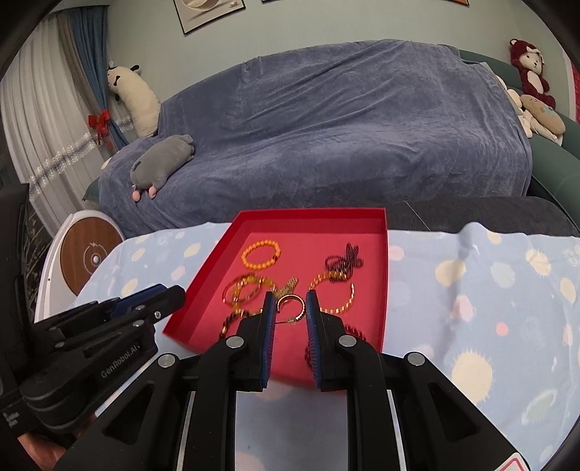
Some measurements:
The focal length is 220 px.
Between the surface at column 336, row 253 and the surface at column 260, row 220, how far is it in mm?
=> 145 mm
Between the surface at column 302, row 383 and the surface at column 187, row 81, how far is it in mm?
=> 1833 mm
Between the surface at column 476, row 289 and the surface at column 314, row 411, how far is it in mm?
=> 238 mm
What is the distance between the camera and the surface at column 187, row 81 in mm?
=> 1197 mm
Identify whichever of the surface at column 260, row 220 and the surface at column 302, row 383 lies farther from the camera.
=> the surface at column 260, row 220
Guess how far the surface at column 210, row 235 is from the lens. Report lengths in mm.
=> 453 mm
